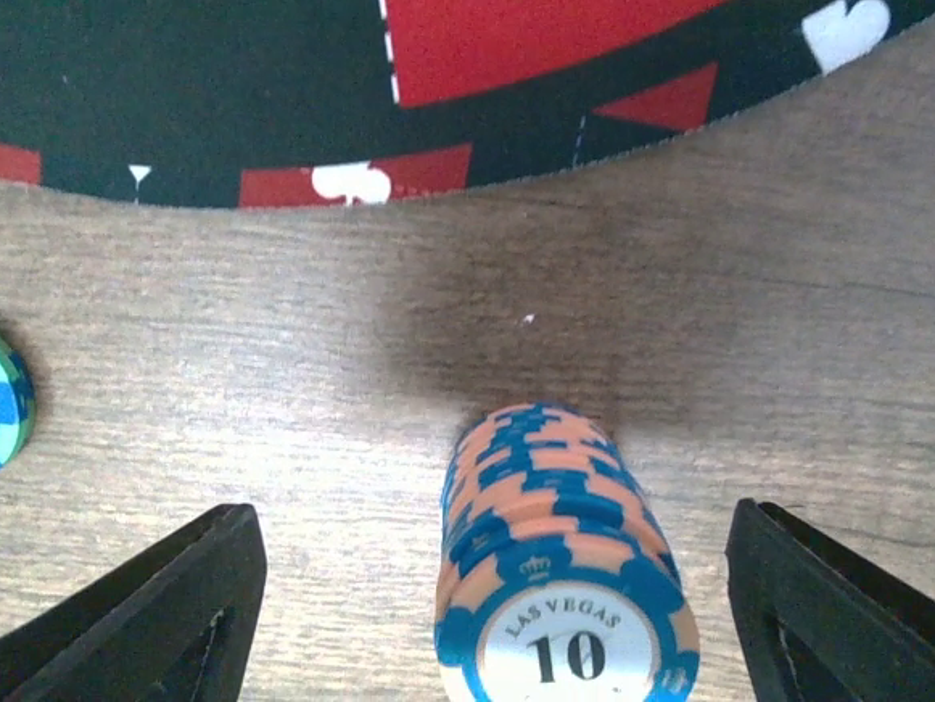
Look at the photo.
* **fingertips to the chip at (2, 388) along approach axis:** 40 millimetres
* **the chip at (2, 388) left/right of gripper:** left
